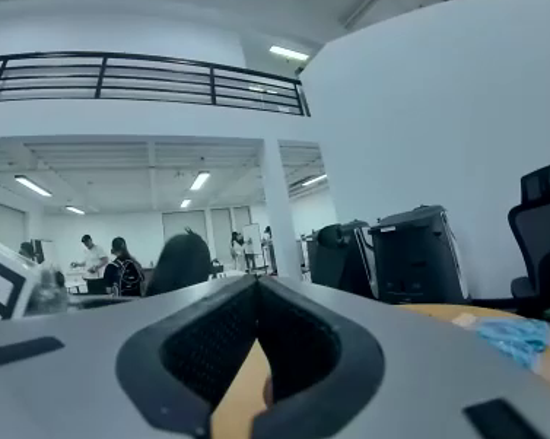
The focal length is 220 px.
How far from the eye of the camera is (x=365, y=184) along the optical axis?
2.428 meters

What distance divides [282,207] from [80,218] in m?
5.748

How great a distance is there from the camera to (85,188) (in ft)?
11.470

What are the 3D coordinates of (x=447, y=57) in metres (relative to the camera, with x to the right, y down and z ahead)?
(1.586, -1.334, 1.336)

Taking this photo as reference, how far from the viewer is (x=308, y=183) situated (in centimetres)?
530.3

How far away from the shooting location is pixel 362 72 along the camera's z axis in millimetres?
2096

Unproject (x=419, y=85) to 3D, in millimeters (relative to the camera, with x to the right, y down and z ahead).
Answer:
(1415, -1199, 1635)

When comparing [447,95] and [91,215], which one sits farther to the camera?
[91,215]

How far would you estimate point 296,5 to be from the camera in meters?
3.428

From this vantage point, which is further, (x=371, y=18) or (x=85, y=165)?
(x=371, y=18)

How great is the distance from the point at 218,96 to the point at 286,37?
2.268 metres

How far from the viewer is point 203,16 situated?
98.79 inches

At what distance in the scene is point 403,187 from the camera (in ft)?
6.721

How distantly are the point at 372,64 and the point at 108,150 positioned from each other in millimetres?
3434

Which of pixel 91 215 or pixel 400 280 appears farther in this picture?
pixel 91 215

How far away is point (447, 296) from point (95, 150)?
12.760 ft

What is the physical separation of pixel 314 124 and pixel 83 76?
312.6 centimetres

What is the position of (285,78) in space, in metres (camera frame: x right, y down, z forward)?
(0.187, -2.244, 3.040)

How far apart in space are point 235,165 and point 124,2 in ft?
10.770

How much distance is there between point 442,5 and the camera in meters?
1.151

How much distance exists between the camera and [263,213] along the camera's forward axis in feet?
21.722

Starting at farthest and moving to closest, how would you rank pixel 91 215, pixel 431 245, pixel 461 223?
1. pixel 91 215
2. pixel 461 223
3. pixel 431 245

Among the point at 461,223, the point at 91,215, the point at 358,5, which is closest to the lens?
the point at 461,223
